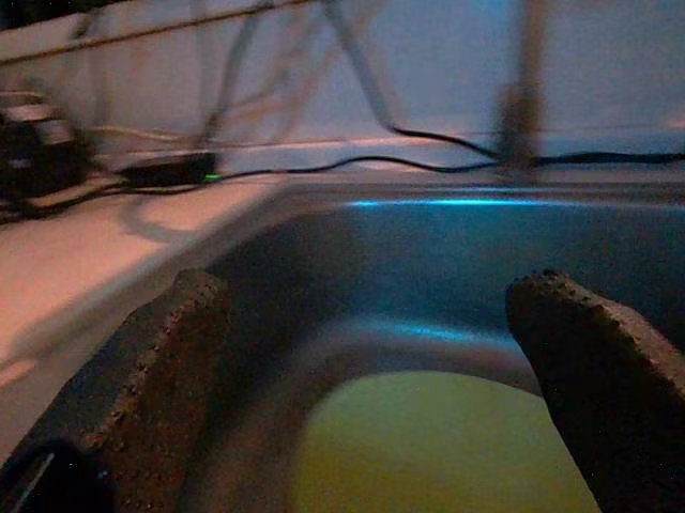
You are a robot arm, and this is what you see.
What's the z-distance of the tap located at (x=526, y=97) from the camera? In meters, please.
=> 0.360
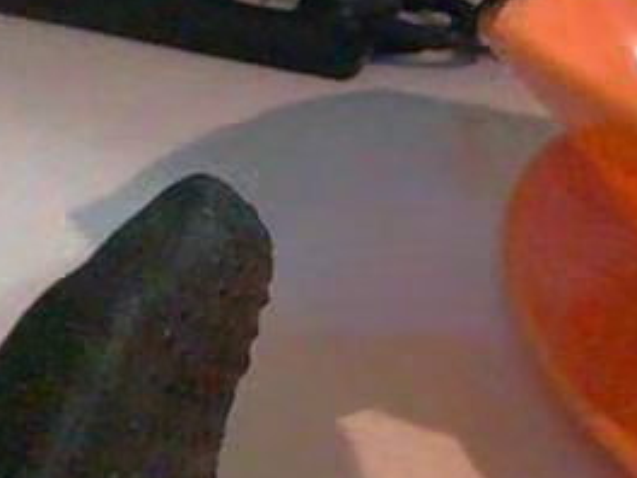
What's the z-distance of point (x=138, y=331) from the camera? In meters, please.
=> 0.078
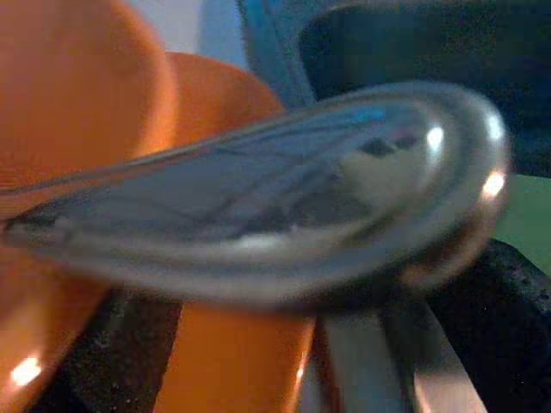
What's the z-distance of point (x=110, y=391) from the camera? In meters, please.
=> 0.060
